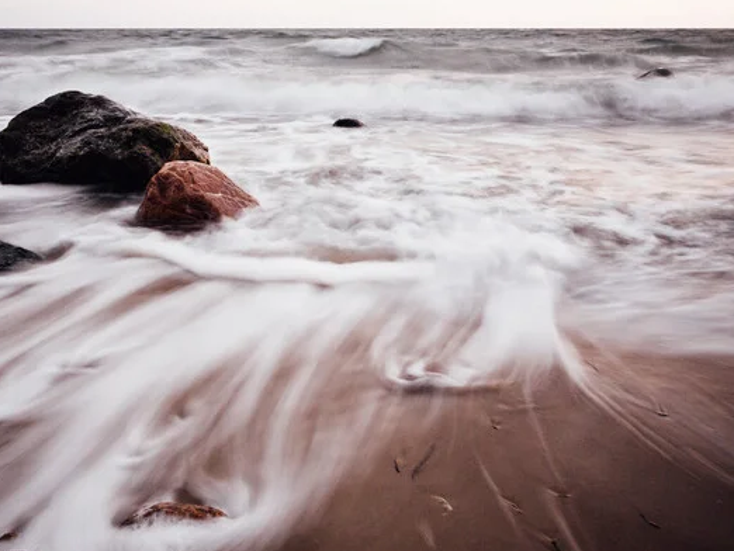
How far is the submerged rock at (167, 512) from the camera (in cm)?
150.9
